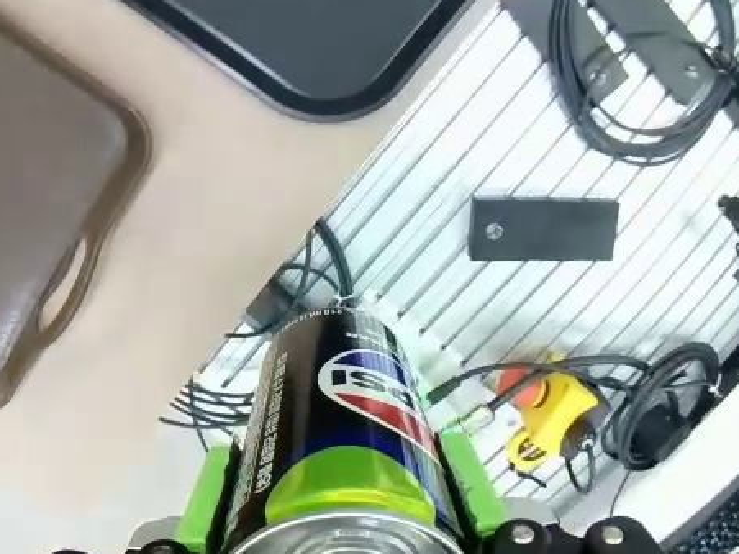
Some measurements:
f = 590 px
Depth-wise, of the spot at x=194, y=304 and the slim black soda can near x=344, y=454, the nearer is the slim black soda can near x=344, y=454.
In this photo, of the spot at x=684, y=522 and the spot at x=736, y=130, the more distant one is the spot at x=684, y=522.
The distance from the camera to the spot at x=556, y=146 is 541 mm.
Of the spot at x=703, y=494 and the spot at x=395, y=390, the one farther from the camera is the spot at x=703, y=494.
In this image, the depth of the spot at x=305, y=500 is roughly 94 mm.
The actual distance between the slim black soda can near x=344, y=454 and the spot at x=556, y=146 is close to 499 mm.
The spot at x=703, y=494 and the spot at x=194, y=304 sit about 690 mm from each other.
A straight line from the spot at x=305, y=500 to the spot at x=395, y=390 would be 45 mm long.
